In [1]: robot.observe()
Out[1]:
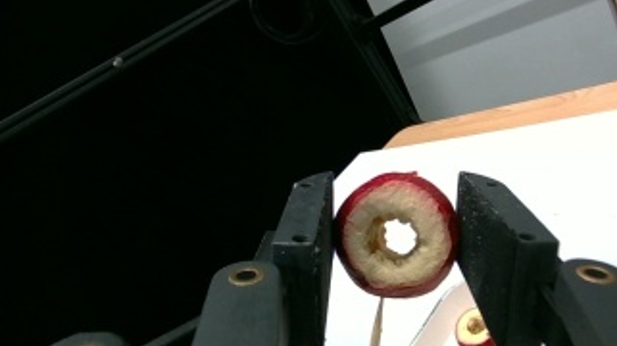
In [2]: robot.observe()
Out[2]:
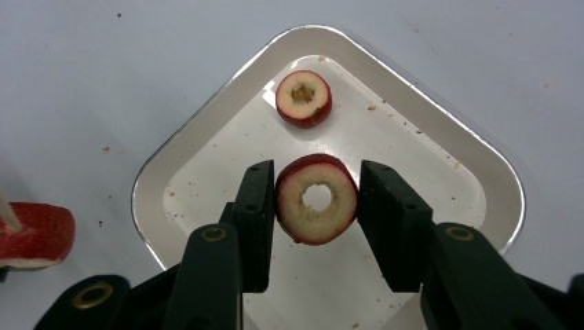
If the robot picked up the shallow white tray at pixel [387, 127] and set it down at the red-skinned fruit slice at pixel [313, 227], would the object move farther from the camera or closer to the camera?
Closer

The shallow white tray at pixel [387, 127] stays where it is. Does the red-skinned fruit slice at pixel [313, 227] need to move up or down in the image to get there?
Up

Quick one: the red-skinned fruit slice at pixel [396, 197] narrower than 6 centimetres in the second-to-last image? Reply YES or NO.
YES

